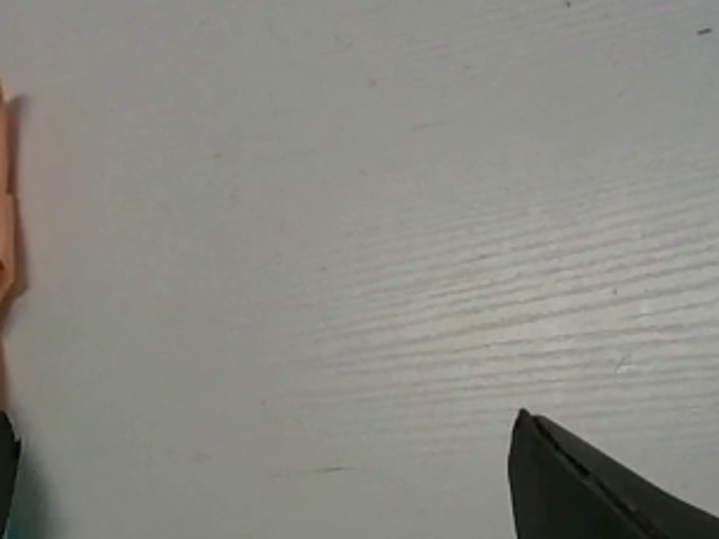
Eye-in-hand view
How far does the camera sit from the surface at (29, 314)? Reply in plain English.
Relative to the camera, the surface at (29, 314) sits at a depth of 17.2 in.
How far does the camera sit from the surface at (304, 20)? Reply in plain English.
Relative to the camera, the surface at (304, 20) sits at a depth of 16.2 in.
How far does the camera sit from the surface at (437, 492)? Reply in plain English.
Relative to the camera, the surface at (437, 492) sits at a depth of 13.3 in.
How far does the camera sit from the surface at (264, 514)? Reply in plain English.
Relative to the camera, the surface at (264, 514) sits at a depth of 14.4 in.
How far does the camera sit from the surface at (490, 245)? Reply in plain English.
Relative to the camera, the surface at (490, 245) sits at a depth of 13.9 in.
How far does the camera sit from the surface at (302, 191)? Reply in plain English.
Relative to the camera, the surface at (302, 191) sits at a depth of 15.4 in.
